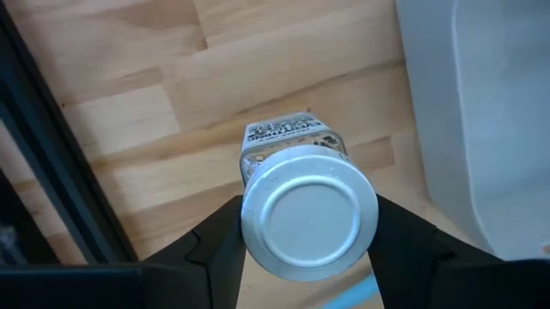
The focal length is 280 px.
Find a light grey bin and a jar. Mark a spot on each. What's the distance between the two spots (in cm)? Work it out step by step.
Light grey bin: at (476, 41), depth ≈ 17.7 cm
Jar: at (310, 211), depth ≈ 8.3 cm
Gap in the image plane ≈ 14.9 cm
Depth gap = 17.7 − 8.3 = 9.4 cm
Total distance = √(gap in the image plane² + depth gap²) = √(14.9² + 9.4²) = 17.6 cm
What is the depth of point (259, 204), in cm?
8.2
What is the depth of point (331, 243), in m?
0.086
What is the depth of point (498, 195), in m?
0.212
